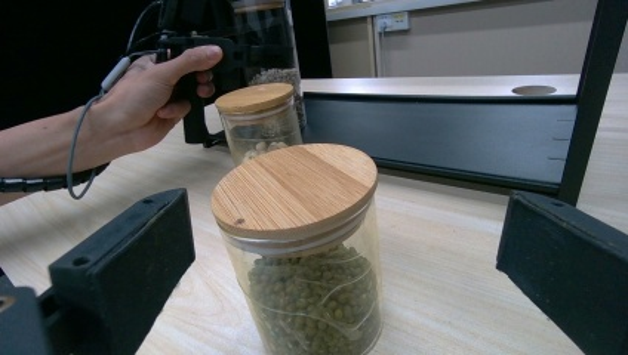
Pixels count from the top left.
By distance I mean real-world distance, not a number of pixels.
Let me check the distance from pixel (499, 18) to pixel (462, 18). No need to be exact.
approx. 176 mm
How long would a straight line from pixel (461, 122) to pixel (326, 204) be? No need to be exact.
approx. 327 mm
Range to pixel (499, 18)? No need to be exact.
approx. 1612 mm
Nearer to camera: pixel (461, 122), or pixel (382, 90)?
pixel (461, 122)
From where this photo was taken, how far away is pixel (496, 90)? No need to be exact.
approx. 497 mm
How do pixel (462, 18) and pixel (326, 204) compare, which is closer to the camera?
pixel (326, 204)
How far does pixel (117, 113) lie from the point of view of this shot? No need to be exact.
approx. 305 mm
